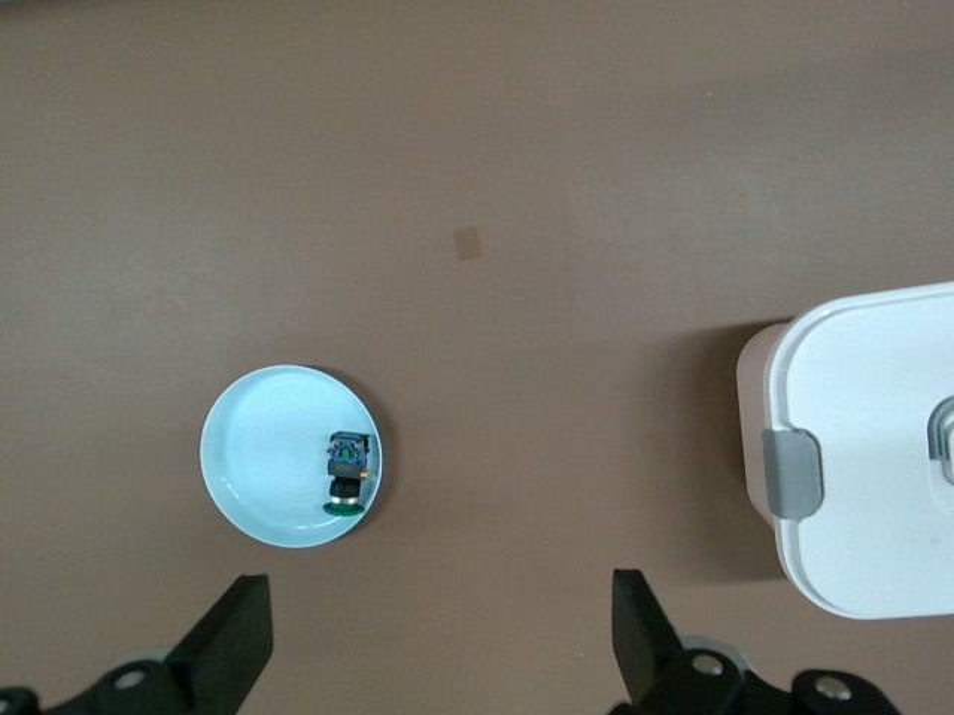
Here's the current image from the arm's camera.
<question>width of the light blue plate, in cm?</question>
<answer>18.6 cm</answer>
